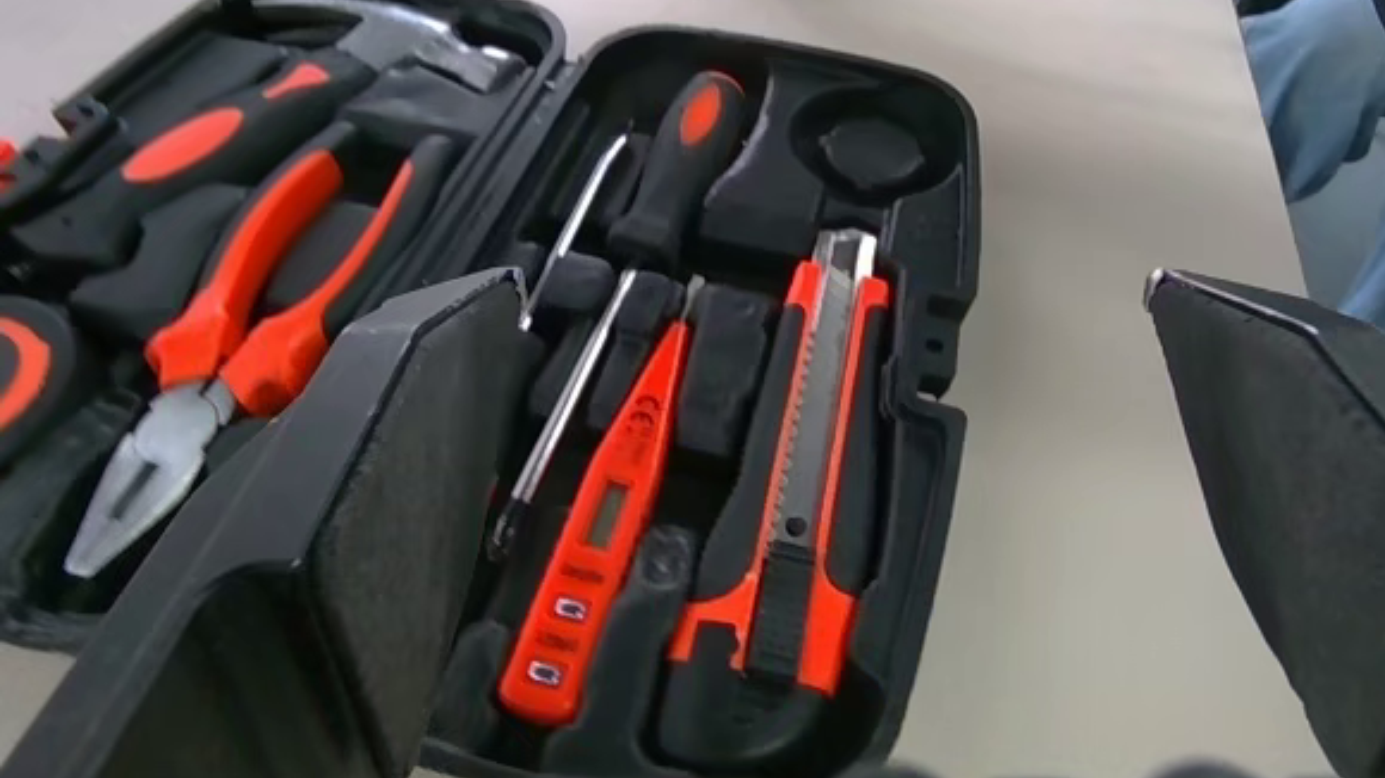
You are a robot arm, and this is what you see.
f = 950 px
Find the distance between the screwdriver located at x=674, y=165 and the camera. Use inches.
11.7
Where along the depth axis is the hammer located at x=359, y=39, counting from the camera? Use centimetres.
33.8
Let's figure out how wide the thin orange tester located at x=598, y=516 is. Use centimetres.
1.8
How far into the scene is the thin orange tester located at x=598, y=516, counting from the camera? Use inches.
8.7
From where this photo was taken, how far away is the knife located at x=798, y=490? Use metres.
0.226
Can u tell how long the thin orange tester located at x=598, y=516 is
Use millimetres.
105
